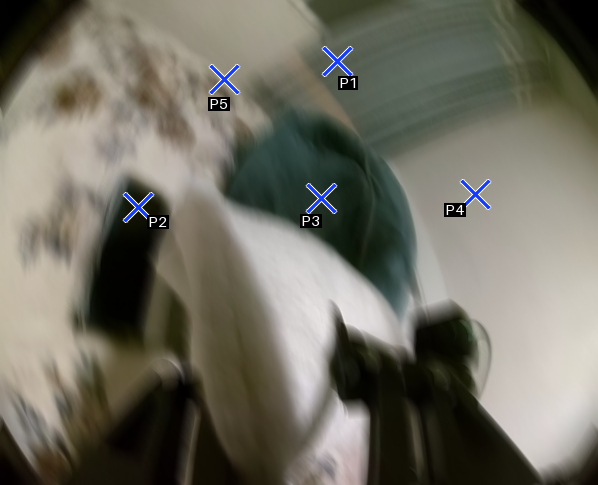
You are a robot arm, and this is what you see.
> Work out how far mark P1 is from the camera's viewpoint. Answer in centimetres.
76.1 centimeters.
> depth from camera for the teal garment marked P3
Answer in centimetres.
63.0 centimeters.
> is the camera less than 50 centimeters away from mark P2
Yes.
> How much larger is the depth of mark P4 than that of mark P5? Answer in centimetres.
15.1 centimeters.
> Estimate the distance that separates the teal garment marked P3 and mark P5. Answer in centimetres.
72.7 centimeters.
